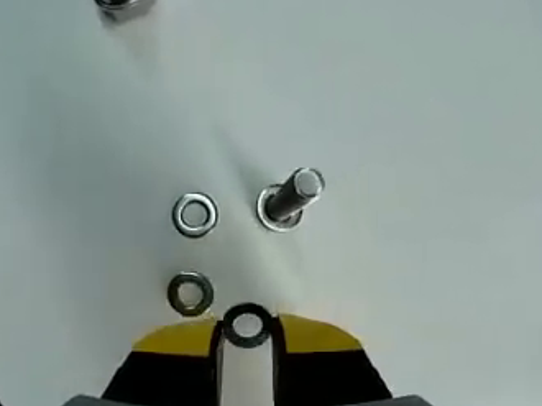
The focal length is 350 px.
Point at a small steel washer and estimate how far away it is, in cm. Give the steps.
Location: (194, 199)
Edges: (173, 215), (217, 215)
Size in pixels = 217 - 173 = 44 px
Actual size ≈ 1.9 cm
Distance from the camera = focal length · actual size / size in pixels = 350 · 1.9 / 44 = 15.1 cm
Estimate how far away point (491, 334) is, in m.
0.13
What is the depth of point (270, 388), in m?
0.13
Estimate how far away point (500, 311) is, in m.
0.14
